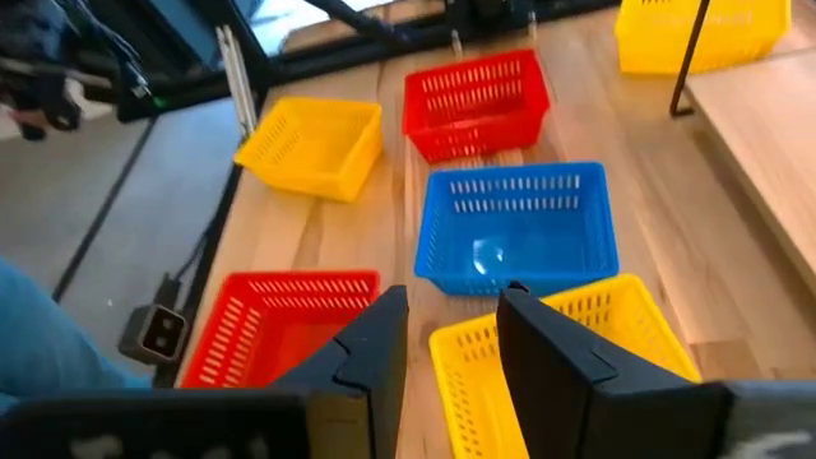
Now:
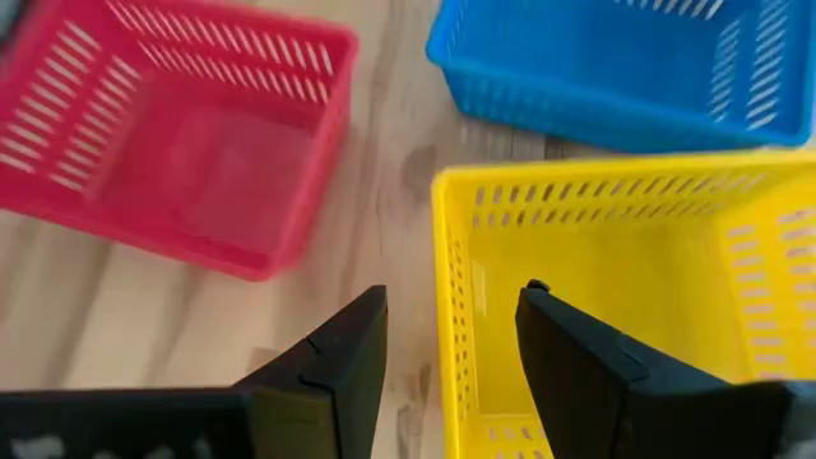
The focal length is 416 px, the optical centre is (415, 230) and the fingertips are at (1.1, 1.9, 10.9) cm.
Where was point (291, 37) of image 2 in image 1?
[345, 279]
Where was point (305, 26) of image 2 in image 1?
[352, 272]
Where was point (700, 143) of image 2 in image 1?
[574, 283]
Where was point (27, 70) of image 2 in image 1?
[214, 327]
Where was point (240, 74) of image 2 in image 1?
[317, 302]
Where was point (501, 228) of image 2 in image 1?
[483, 359]
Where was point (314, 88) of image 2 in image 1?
[360, 301]
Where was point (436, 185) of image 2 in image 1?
[431, 338]
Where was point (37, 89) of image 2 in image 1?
[217, 336]
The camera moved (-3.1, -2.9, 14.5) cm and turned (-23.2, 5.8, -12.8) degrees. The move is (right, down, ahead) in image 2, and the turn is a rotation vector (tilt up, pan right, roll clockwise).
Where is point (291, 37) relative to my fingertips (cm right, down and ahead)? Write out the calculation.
Same point in image 1: (345, 279)
Lens distortion: small
Without the rotation = (345, 279) rotated by (23.2, -5.8, 12.8) degrees = (306, 84)
Parallax in y = 84 - 37 = 47 px
Pixels from centre = 84 - 230 = -146 px
Depth = (focal length * move down - pixels from centre * move ahead) / parallax = (416 * (-2.9) - (-146) * 14.5) / 47 = (-1206.4 - (-2117)) / 47 = 910.6 / 47 = 19.4 cm
Right of the camera ≈ -5.9 cm
Down from the camera ≈ -9.1 cm
From the fingertips = (right, down, depth) - fingertips = (-5.9, -9.1, 19.4) - (1.1, 1.9, 10.9) = (-7.0, -11.0, 8.5) cm
Is that point where the fingertips would close? no
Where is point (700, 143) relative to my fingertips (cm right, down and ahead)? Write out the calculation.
Same point in image 1: (574, 283)
Lens distortion: small
Without the rotation = (574, 283) rotated by (23.2, -5.8, 12.8) degrees = (533, 143)
Parallax in x = 533 - 700 = -167 px
Pixels from centre = 533 - 415 = 118 px
Depth = (focal length * move right - pixels from centre * move ahead) / parallax = (416 * (-3.1) - 118 * 14.5) / (-167) = (-1289.6 - 1711) / (-167) = -3000.6 / (-167) = 18.0 cm
Right of the camera ≈ 12.5 cm
Down from the camera ≈ -3.8 cm
From the fingertips = (right, down, depth) - fingertips = (12.5, -3.8, 18.0) - (1.1, 1.9, 10.9) = (11.4, -5.7, 7.1) cm
Is that point where the fingertips would close? no
